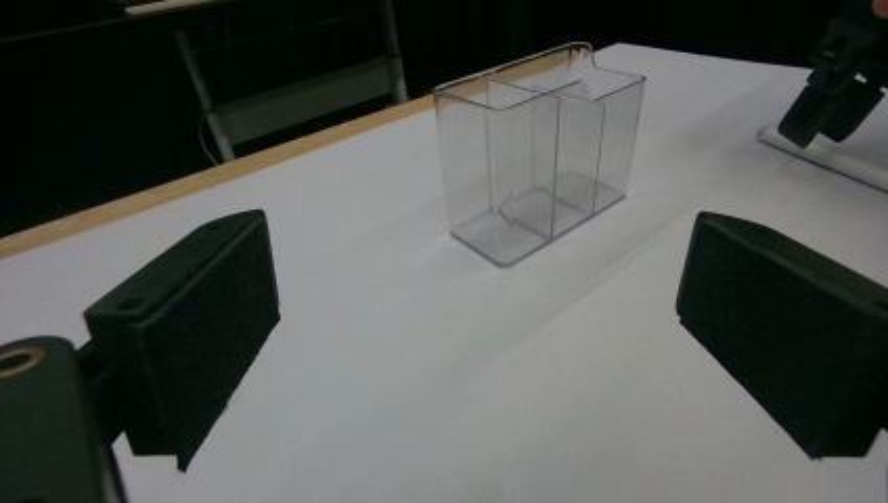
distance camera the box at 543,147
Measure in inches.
Its depth is about 10.1 inches.

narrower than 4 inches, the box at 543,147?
No

